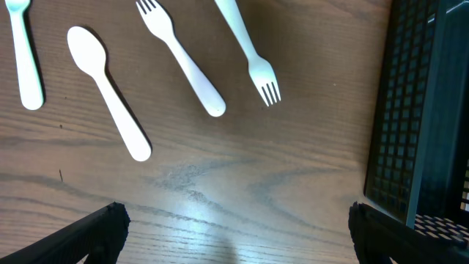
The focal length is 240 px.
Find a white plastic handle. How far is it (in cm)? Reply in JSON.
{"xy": [134, 138], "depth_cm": 26.6}
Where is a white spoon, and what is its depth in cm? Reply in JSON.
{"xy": [86, 50], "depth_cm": 26.2}
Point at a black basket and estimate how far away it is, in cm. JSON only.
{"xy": [415, 183], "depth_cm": 19.9}
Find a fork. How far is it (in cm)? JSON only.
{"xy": [157, 19], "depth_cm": 26.5}
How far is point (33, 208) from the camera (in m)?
0.26
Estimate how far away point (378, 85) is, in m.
0.28
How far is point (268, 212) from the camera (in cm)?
27.5
